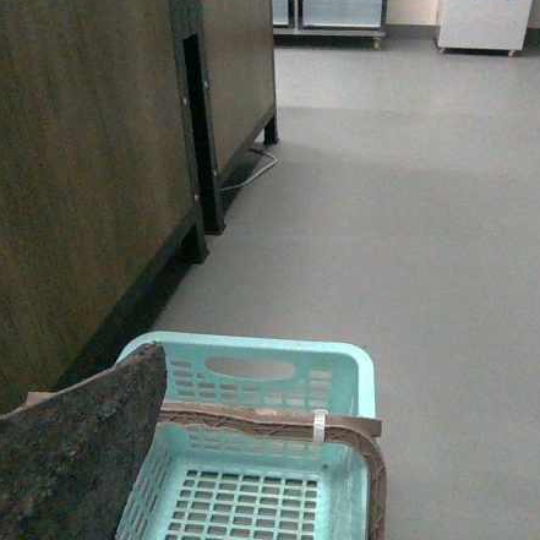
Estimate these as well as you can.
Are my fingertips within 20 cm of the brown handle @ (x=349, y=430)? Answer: no
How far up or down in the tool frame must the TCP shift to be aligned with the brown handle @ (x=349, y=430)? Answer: down: 20.3 cm
